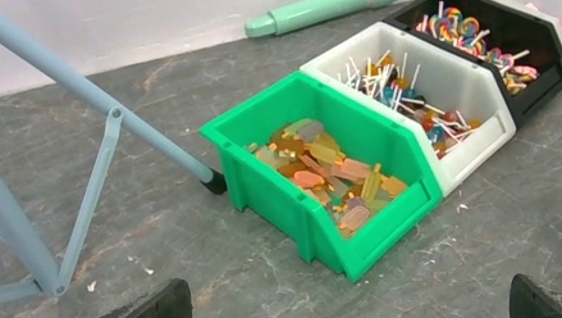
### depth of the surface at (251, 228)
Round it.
50 cm

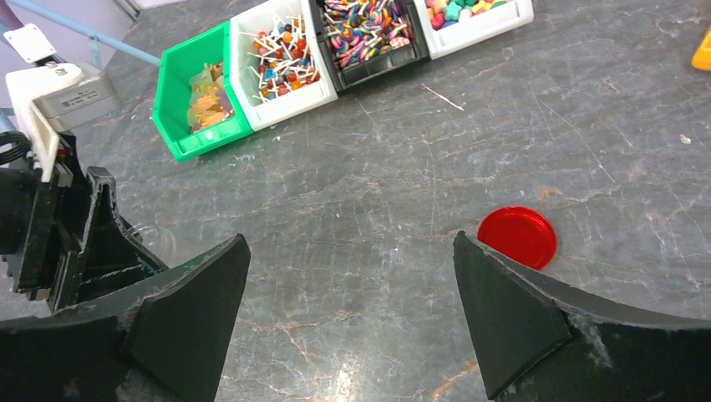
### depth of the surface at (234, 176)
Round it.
49 cm

